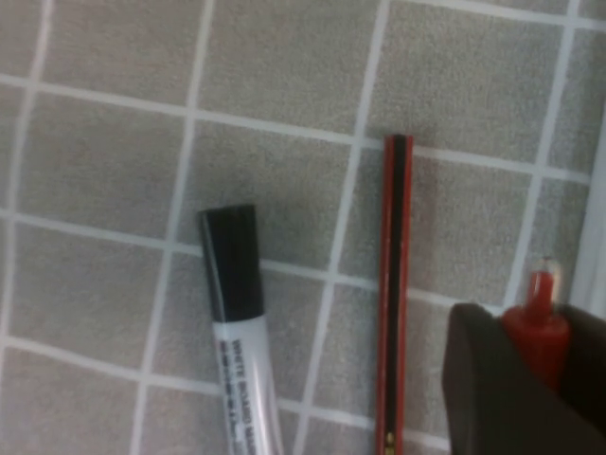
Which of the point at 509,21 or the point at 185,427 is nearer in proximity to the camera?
the point at 509,21

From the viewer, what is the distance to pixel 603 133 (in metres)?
0.147

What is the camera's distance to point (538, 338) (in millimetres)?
98

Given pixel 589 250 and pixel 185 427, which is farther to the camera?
pixel 185 427

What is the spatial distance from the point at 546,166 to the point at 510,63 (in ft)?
0.094

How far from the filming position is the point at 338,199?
162mm

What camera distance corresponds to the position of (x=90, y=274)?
0.175 meters

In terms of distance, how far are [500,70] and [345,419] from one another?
0.349 feet

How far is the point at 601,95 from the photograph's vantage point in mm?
150

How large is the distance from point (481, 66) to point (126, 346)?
13.0 cm

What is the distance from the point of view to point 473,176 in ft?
0.513

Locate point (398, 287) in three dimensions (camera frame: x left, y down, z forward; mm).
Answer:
(-28, 15, 158)

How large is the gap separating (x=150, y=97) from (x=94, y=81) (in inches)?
0.70

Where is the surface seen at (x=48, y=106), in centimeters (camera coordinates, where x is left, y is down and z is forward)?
(7.4, -3.8, 17.2)

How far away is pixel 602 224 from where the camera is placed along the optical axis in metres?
0.143

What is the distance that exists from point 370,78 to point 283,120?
27mm

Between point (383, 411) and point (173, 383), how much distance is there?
0.205 feet

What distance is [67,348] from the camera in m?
0.177

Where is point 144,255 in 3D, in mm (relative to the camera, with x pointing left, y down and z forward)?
(45, 6, 172)

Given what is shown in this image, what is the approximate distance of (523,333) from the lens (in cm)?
9.9
